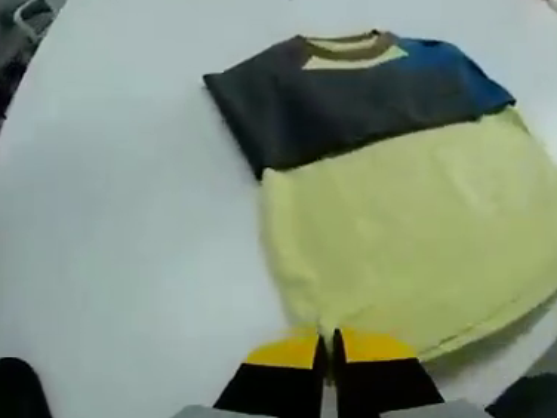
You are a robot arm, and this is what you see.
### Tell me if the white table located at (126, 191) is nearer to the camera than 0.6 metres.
yes

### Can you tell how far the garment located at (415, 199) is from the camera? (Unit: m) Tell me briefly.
About 0.250 metres from the camera.

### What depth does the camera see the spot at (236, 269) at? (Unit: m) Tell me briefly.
Maybe 0.224 metres.

